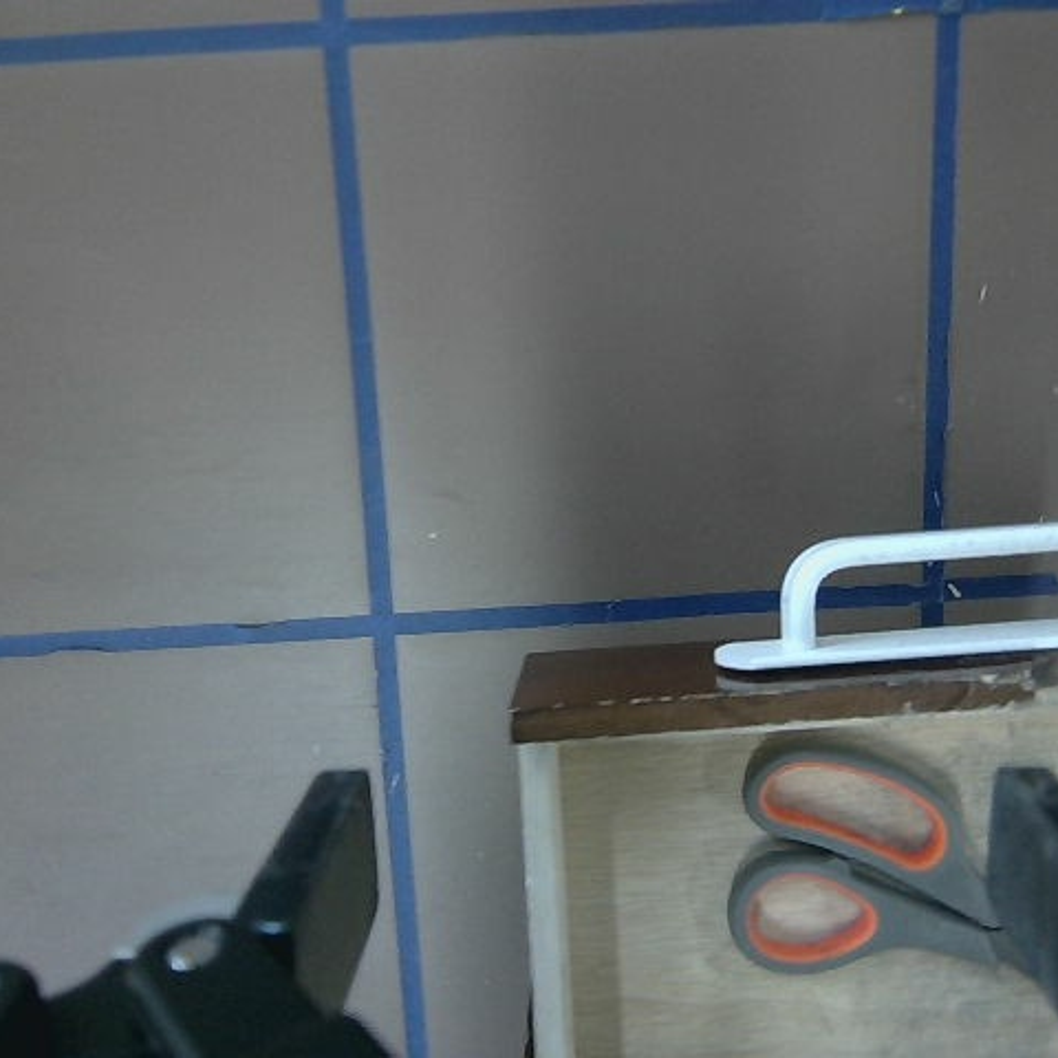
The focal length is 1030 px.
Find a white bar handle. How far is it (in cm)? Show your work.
Position in the image: (799, 649)
Edges: (1001, 528), (1010, 649)
Apparent span = sqrt((1010 - 1001)^2 + (649 - 528)^2) = 121 px
True span ≈ 3.5 cm
Distance from the camera = focal length * true span / apparent span = 1030 * 3.5 / 121 = 29.8 cm
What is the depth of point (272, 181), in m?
0.41
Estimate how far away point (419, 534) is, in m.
0.44
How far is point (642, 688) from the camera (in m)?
0.28
